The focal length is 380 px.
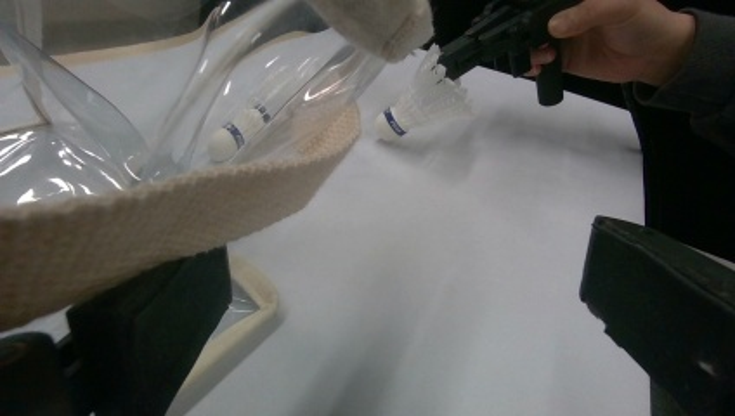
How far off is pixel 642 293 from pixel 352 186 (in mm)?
209

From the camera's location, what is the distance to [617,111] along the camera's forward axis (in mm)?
506

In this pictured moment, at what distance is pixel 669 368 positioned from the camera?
66 mm

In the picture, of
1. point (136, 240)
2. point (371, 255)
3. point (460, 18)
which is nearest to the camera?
point (136, 240)

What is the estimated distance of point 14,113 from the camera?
10.84 inches

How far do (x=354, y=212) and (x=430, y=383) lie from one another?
0.117 m

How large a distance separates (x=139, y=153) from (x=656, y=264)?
289mm

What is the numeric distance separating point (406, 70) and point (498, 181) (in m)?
0.265

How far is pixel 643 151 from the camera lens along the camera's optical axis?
0.410m

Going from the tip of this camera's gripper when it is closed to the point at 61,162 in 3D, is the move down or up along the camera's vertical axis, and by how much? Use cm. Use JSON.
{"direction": "up", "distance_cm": 3.7}

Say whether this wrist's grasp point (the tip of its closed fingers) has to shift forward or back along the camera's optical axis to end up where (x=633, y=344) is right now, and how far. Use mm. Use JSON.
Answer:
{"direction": "back", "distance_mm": 41}

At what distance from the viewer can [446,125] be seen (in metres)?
0.376

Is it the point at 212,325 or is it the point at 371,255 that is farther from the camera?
the point at 371,255

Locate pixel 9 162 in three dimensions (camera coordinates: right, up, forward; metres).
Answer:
(-0.220, 0.028, 0.230)

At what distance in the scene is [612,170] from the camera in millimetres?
353

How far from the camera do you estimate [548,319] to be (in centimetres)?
19.7

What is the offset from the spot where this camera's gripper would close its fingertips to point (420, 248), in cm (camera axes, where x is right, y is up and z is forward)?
(2.2, -1.7, 11.3)

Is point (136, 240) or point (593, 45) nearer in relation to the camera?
point (136, 240)

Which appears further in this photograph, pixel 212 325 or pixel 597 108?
pixel 597 108

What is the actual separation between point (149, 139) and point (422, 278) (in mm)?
226

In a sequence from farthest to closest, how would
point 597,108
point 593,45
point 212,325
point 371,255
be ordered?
point 597,108 → point 593,45 → point 371,255 → point 212,325

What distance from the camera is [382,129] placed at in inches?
12.93

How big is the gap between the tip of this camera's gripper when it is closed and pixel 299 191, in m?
0.040

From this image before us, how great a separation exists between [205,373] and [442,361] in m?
0.099

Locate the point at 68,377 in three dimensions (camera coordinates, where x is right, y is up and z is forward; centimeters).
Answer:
(-4.2, -2.4, 5.3)

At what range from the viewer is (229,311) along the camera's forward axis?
0.537 ft

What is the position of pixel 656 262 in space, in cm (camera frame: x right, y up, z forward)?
(5.2, -1.0, 6.7)
